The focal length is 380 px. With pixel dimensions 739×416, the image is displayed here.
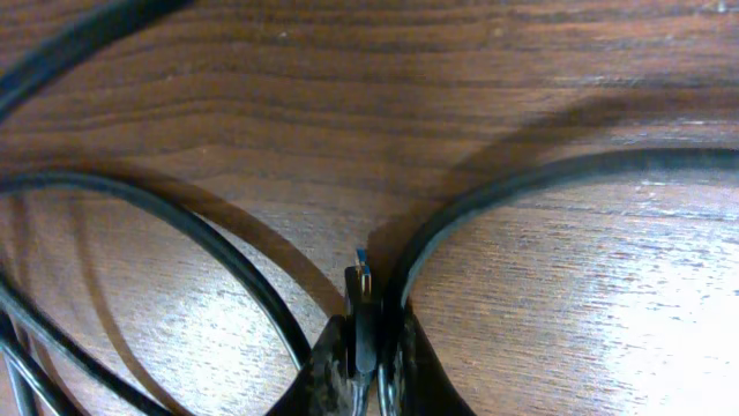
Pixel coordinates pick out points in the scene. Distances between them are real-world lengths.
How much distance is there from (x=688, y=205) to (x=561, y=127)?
2.8 centimetres

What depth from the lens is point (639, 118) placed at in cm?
6.7

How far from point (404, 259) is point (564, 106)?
0.046 meters

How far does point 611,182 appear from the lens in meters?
0.072

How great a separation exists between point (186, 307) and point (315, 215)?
0.061 meters

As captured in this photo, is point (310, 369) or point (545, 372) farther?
point (545, 372)

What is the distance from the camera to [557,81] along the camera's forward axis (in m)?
0.069

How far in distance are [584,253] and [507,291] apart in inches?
0.73

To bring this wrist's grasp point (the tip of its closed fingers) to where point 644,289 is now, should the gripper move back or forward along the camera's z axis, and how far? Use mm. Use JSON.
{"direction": "back", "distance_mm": 17}

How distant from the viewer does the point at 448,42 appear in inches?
2.82

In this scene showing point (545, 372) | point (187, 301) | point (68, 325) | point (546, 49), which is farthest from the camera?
point (68, 325)

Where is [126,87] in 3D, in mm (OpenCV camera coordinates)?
(-62, -31, 96)

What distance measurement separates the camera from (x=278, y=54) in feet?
0.268

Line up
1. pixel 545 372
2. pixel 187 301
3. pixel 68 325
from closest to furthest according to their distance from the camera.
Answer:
1. pixel 545 372
2. pixel 187 301
3. pixel 68 325

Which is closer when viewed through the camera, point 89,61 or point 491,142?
point 491,142

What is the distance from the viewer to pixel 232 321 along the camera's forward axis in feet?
0.381

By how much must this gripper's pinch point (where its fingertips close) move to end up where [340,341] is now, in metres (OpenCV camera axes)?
(-0.006, -0.005, -0.013)

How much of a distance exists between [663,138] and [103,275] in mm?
159

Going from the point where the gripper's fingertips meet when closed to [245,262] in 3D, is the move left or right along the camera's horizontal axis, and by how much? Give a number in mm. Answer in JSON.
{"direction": "left", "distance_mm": 33}

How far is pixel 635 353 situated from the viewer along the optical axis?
83 mm

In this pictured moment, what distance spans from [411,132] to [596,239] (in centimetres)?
4.4

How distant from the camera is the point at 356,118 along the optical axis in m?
0.082

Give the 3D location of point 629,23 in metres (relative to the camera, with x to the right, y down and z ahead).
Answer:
(0.045, -0.031, 0.063)

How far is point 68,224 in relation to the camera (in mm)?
122

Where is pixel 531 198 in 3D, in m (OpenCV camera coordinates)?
(0.034, -0.002, 0.078)

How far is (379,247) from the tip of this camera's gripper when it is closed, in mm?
25

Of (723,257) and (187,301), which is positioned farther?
(187,301)
